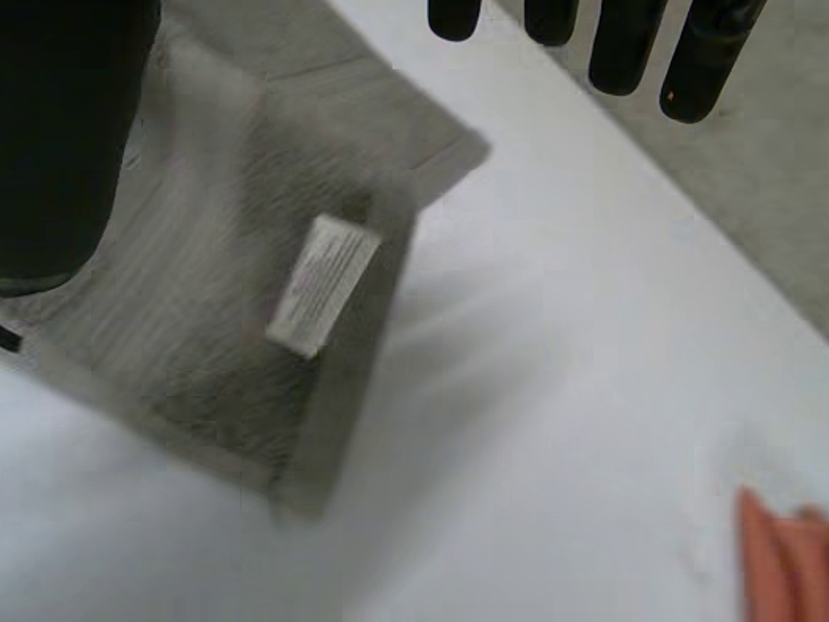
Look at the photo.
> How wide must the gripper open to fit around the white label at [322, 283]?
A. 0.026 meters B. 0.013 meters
A.
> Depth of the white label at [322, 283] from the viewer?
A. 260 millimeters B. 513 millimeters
A.
